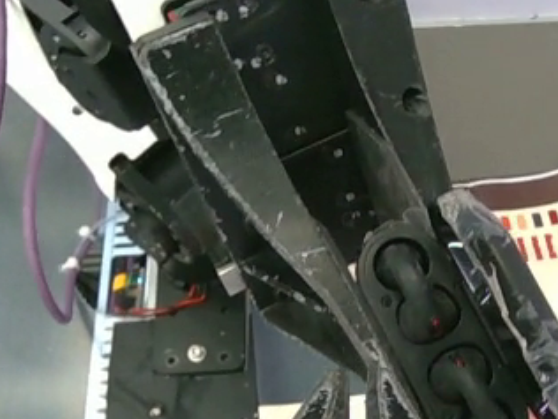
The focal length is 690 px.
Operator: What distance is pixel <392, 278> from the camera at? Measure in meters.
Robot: 0.177
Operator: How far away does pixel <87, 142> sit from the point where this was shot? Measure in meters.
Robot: 0.470
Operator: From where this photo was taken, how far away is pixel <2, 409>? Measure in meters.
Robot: 0.536
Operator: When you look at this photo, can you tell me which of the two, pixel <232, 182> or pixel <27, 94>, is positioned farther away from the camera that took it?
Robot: pixel <27, 94>
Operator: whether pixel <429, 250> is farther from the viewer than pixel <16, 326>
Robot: no
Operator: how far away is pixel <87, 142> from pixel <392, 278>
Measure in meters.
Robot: 0.335
